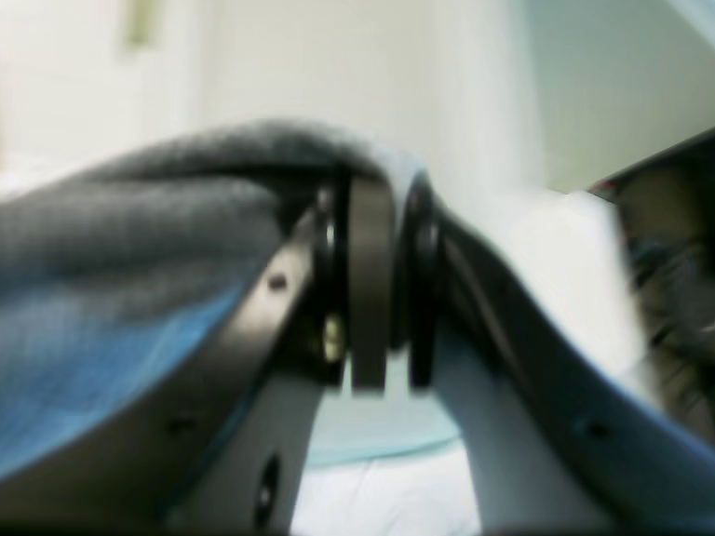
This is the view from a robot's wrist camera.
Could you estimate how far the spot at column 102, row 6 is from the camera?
That's 667 mm.
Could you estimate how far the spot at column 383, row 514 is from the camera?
That's 675 mm.
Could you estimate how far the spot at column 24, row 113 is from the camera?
That's 577 mm.
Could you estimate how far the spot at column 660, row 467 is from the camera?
That's 52 mm.
